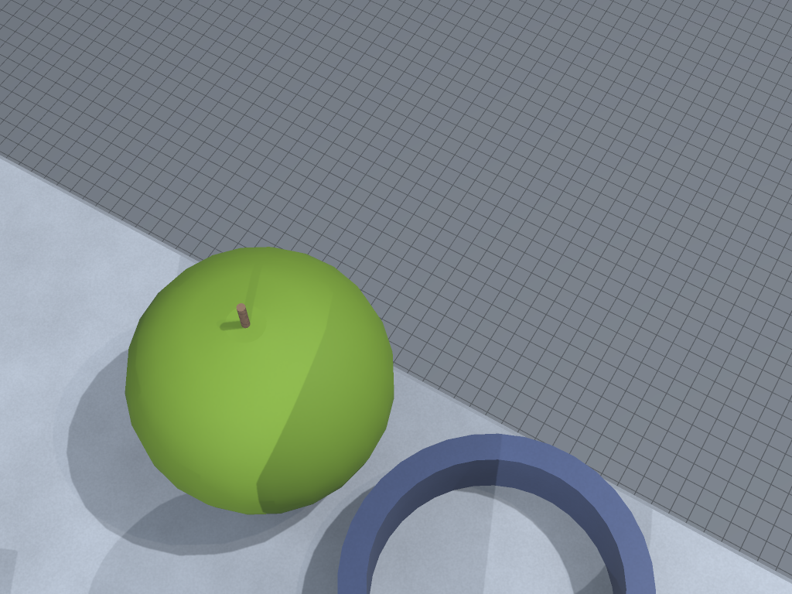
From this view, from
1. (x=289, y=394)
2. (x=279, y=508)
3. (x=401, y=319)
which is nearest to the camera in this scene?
(x=289, y=394)

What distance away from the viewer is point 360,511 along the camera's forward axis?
1.193 ft

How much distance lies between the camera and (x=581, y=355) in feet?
3.60

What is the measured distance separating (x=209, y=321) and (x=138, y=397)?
1.24 inches

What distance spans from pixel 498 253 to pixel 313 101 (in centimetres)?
25.8

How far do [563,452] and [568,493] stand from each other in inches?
0.51

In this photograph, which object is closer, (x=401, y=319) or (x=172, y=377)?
(x=172, y=377)

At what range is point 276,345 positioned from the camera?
33.4 centimetres

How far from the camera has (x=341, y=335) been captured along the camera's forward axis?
342 millimetres

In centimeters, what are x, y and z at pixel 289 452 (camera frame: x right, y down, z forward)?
(-3.0, 4.3, 33.5)

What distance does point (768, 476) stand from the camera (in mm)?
1039

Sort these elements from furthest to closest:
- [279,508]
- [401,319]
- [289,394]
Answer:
1. [401,319]
2. [279,508]
3. [289,394]

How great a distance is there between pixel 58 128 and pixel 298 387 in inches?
38.18

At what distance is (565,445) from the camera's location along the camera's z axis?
1.06 m

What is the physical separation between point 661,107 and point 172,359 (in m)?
0.97

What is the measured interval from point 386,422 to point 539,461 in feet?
0.16

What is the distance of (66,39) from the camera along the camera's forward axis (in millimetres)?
1282

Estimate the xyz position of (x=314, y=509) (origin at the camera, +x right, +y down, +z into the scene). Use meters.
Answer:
(-0.026, 0.069, 0.389)

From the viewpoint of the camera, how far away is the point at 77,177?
1199 millimetres

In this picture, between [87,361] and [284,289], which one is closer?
[284,289]

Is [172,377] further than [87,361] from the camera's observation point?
No

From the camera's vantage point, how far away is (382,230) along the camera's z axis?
1163 mm

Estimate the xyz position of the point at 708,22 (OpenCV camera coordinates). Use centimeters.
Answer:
(33.1, -29.1, 127.7)
